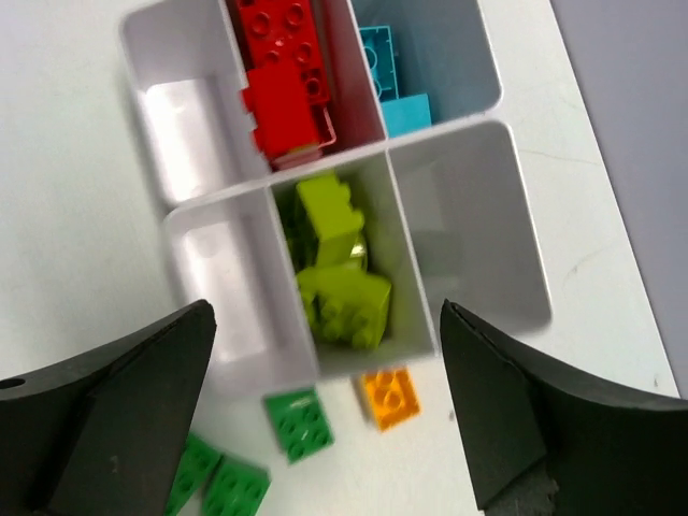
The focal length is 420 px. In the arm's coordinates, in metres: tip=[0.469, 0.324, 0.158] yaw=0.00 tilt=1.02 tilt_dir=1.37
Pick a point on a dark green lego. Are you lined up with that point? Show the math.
Dark green lego: at (297, 414)
Where the gripper would land if lowered vertically: (297, 309)
Gap right in the picture: about 0.016 m
Gap up in the picture: about -0.066 m
Picture right, in the arm's axes = (cos(yaw), sin(yaw)) = (cos(0.00), sin(0.00)) = (1.000, 0.000)
Picture up, in the arm's axes = (-sin(yaw), cos(yaw)) = (0.000, 1.000)
Move = gap right * picture right + gap up * picture up = 0.016 * (1.000, 0.000) + (-0.066) * (0.000, 1.000) = (0.016, -0.066) m
Target = tip + move = (0.469, 0.324) + (0.016, -0.066) = (0.485, 0.258) m
Distance to move = sqrt(0.016^2 + (-0.066)^2) = 0.068 m
Lined up (within 0.02 m)? 0.068 >= 0.02, so no
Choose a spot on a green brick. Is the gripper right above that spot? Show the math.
Green brick: at (240, 484)
Where the gripper would land if lowered vertically: (297, 309)
Gap right in the picture: about -0.017 m
Gap up in the picture: about -0.105 m
Picture right, in the arm's axes = (cos(yaw), sin(yaw)) = (cos(0.00), sin(0.00)) = (1.000, 0.000)
Picture up, in the arm's axes = (-sin(yaw), cos(yaw)) = (0.000, 1.000)
Move = gap right * picture right + gap up * picture up = -0.017 * (1.000, 0.000) + (-0.105) * (0.000, 1.000) = (-0.017, -0.105) m
Target = tip + move = (0.469, 0.324) + (-0.017, -0.105) = (0.452, 0.219) m
Distance to move = sqrt((-0.017)^2 + (-0.105)^2) = 0.106 m
Lined up (within 0.02 m)? 0.106 >= 0.02, so no
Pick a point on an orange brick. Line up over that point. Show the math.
Orange brick: at (390, 392)
Where the gripper would land if lowered vertically: (297, 309)
Gap right in the picture: about 0.080 m
Gap up in the picture: about -0.056 m
Picture right, in the arm's axes = (cos(yaw), sin(yaw)) = (cos(0.00), sin(0.00)) = (1.000, 0.000)
Picture up, in the arm's axes = (-sin(yaw), cos(yaw)) = (0.000, 1.000)
Move = gap right * picture right + gap up * picture up = 0.080 * (1.000, 0.000) + (-0.056) * (0.000, 1.000) = (0.080, -0.056) m
Target = tip + move = (0.469, 0.324) + (0.080, -0.056) = (0.549, 0.268) m
Distance to move = sqrt(0.080^2 + (-0.056)^2) = 0.098 m
Already lined up (within 0.02 m)? 0.098 >= 0.02, so no
